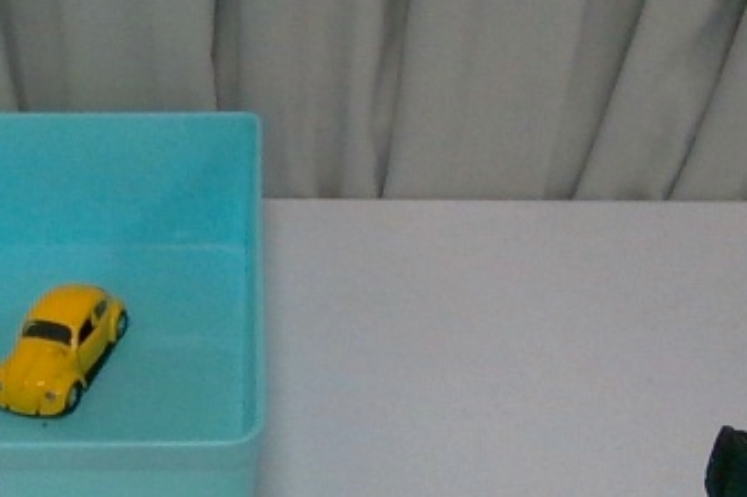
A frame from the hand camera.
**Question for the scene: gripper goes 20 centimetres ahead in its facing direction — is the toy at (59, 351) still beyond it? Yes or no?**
Yes

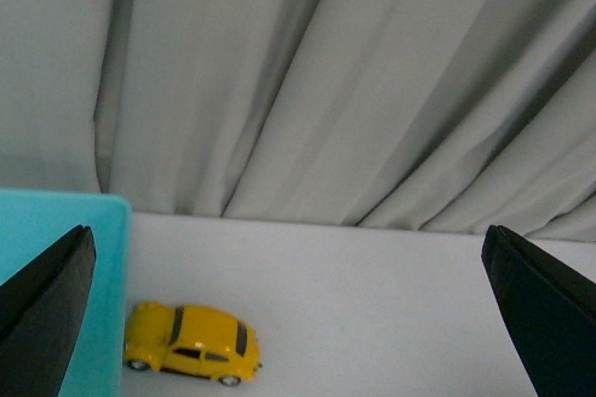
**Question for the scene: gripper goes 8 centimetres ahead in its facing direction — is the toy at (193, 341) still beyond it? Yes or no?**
Yes

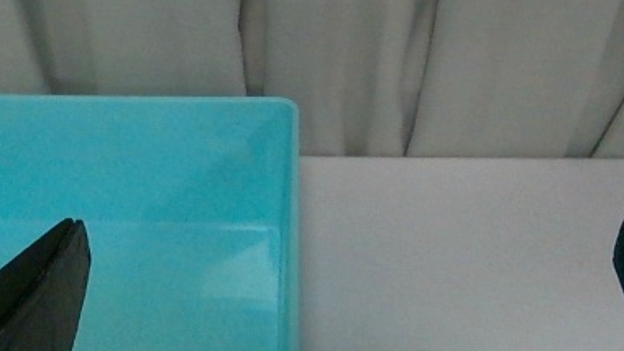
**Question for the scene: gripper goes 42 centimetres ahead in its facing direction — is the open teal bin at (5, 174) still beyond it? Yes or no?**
No

